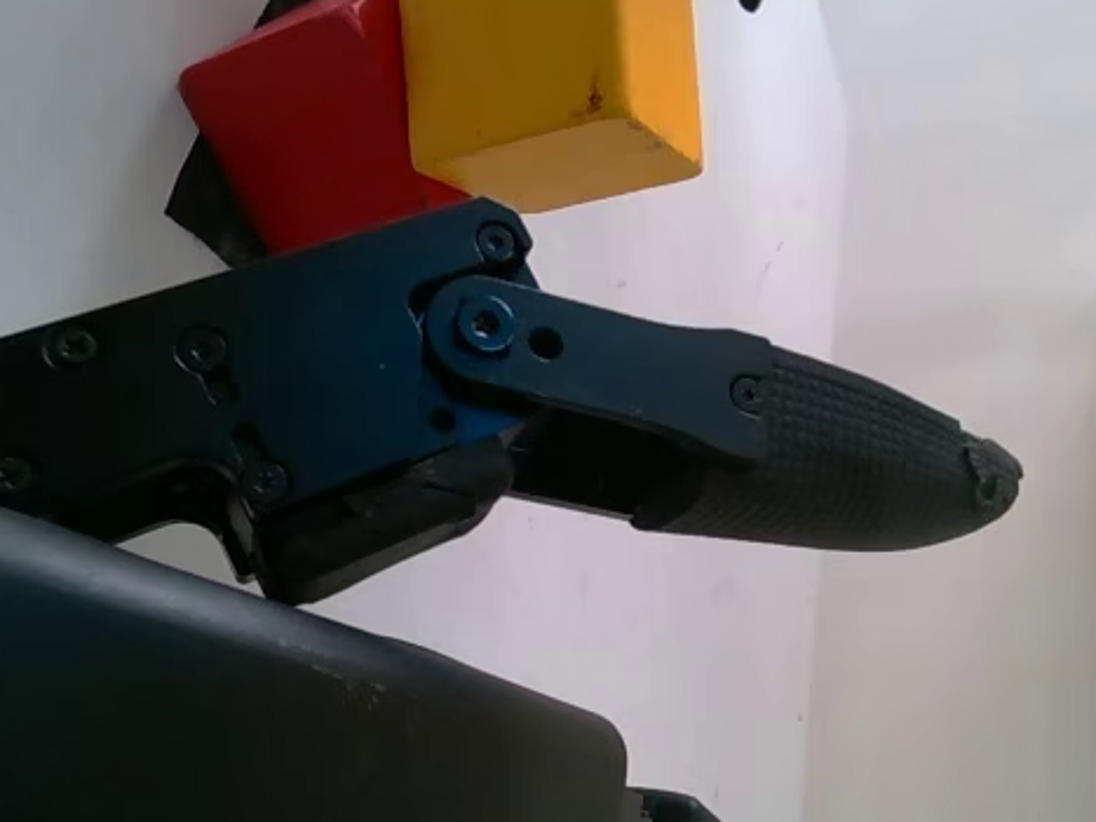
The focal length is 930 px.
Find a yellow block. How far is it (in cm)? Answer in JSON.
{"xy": [548, 38], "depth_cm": 16.4}
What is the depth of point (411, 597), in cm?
25.4
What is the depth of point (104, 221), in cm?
17.5
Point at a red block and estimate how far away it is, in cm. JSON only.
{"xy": [299, 106], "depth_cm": 18.2}
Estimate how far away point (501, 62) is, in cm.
16.8
